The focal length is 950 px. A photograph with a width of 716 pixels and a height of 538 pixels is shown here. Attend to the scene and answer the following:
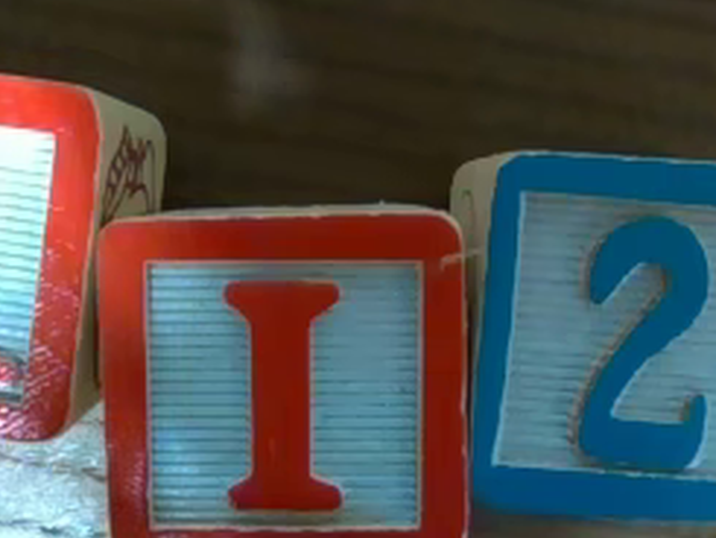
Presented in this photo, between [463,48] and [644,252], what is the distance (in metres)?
0.038

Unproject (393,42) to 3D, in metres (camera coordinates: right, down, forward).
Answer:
(0.004, -0.025, 0.106)

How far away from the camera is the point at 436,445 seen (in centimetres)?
7.9

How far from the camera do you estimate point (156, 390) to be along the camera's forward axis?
0.255 feet

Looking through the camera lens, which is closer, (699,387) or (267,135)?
(699,387)

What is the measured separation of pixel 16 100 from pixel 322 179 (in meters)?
0.039

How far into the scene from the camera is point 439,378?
0.078m

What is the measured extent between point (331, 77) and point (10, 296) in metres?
0.045

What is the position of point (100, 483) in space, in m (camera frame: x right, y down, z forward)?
(-0.030, 0.025, 0.109)

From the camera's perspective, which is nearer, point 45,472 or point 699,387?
point 699,387

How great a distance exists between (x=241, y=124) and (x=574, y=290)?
45mm

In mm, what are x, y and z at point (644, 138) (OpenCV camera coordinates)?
(32, -14, 107)

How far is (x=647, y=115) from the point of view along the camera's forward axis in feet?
0.351

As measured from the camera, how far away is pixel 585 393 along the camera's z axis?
0.259ft

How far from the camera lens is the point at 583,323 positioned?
7.8 centimetres

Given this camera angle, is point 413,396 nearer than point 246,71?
Yes

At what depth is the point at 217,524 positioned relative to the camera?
0.079 metres

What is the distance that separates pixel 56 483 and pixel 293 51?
0.186ft

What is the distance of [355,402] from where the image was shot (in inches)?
3.08

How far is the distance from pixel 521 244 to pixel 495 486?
0.020m

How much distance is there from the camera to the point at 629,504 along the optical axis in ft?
0.262
